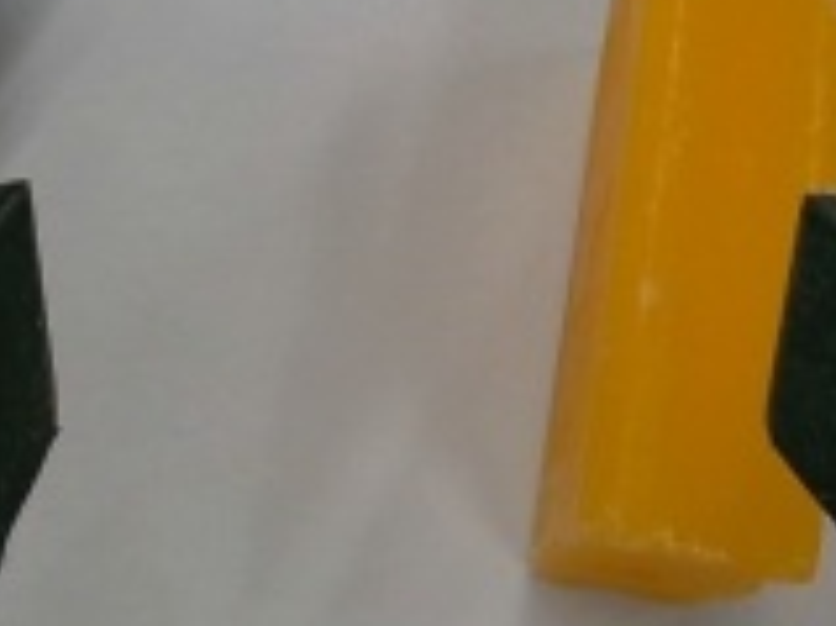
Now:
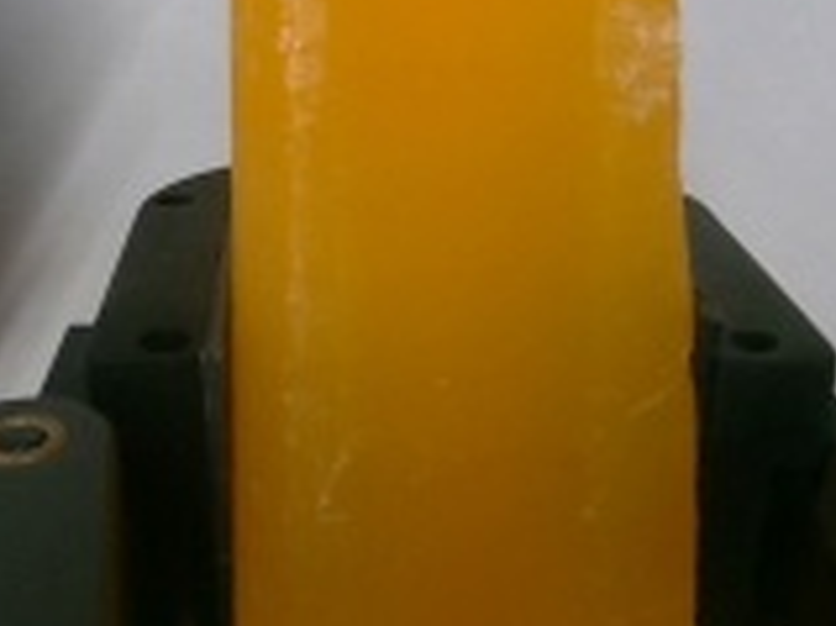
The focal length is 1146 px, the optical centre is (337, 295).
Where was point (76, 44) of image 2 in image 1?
out of view
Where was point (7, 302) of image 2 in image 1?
out of view
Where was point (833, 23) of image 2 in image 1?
out of view
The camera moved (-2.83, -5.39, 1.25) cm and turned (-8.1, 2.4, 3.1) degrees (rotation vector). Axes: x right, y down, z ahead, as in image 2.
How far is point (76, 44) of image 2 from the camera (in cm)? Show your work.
Match in image 1: out of view, so can't triangulate
Depth by eye ≈ 21.3 cm
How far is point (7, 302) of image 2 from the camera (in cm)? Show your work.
Match in image 1: out of view, so can't triangulate
Depth by eye ≈ 20.6 cm
